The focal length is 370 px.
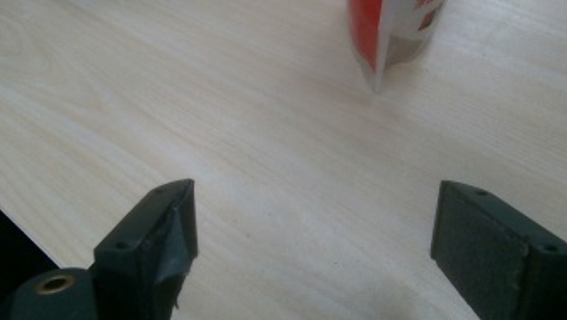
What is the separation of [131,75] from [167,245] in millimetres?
149

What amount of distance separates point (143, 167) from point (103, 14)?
0.126 m

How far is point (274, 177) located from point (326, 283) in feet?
0.159

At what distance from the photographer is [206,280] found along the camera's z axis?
0.132 meters

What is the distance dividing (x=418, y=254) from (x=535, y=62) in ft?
0.398

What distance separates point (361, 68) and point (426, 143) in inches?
2.06

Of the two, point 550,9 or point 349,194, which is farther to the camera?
point 550,9

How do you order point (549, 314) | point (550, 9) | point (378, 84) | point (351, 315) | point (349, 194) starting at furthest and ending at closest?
1. point (550, 9)
2. point (378, 84)
3. point (349, 194)
4. point (351, 315)
5. point (549, 314)

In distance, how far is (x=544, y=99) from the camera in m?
0.169

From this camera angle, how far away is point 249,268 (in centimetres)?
13.4

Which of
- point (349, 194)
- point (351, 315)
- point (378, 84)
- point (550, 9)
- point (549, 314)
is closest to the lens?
point (549, 314)

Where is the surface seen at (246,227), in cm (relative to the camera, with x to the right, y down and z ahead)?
(-1.5, 2.6, 14.3)

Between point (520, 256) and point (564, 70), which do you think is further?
point (564, 70)

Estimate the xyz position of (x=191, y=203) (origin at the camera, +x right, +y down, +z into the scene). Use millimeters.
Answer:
(-23, 11, 93)

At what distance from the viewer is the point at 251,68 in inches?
7.64

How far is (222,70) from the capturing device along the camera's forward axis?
0.640 ft

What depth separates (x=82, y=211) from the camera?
0.153m

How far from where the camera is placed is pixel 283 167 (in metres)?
0.158

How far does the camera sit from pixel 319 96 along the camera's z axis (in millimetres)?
180

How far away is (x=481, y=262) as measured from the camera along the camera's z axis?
0.079 m

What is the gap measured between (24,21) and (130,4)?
6.9 centimetres

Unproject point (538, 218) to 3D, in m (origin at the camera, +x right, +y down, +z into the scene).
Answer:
(0.096, 0.022, 0.138)
